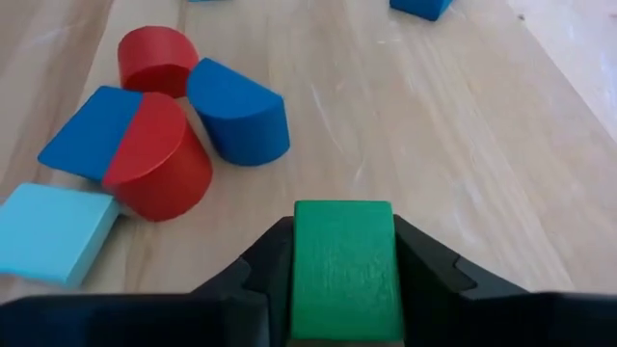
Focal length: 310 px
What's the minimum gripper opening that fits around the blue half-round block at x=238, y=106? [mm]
39 mm or so.
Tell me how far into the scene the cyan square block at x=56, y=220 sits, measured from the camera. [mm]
Its depth is about 90 mm.
